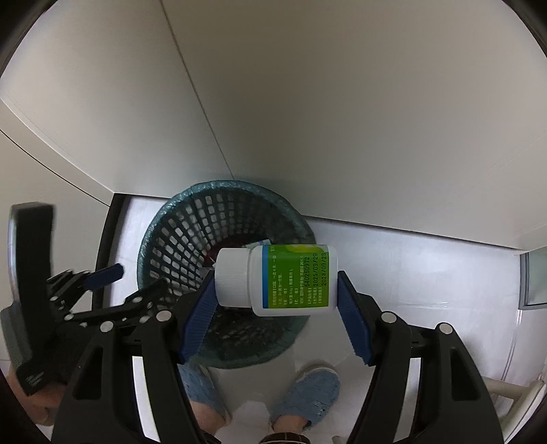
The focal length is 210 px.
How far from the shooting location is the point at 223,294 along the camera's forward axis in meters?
0.105

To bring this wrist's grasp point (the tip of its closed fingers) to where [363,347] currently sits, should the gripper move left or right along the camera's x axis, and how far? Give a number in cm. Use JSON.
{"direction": "right", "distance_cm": 3.0}

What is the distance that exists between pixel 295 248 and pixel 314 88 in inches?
4.99

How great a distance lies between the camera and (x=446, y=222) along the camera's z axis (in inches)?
13.28

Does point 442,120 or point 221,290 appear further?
point 442,120

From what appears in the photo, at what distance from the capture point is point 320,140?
0.206 meters

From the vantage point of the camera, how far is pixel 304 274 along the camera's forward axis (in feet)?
0.338

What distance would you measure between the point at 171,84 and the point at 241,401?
676 mm

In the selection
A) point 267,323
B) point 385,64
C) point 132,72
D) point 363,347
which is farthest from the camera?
point 267,323

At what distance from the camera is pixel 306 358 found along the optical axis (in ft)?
1.485

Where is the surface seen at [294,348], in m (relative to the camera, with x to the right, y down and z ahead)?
(0.040, 0.316, 0.462)

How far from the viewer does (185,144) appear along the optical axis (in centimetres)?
24.5

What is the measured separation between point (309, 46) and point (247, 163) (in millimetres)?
187

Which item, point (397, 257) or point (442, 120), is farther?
point (397, 257)

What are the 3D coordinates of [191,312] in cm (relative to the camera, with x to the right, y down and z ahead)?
(-3.6, 3.6, 7.5)

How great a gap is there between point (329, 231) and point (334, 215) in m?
0.129

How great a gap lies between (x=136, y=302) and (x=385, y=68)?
248 millimetres

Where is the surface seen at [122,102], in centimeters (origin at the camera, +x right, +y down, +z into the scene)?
(-17.8, -13.6, 16.0)

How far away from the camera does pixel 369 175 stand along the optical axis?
0.822 feet

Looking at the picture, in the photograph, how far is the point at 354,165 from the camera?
0.781ft

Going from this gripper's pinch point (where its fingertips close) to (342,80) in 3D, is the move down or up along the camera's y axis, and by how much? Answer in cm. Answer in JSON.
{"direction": "up", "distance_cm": 14.4}

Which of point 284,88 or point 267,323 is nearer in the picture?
point 284,88

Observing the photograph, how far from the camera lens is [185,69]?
0.426 feet

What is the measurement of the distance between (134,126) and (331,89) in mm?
239

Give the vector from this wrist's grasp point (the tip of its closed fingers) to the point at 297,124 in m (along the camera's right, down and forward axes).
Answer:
(0.017, -0.132, 0.059)

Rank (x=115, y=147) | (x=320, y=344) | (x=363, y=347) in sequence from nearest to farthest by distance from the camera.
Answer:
(x=363, y=347) < (x=115, y=147) < (x=320, y=344)

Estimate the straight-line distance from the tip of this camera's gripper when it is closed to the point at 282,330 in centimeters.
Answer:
17.9
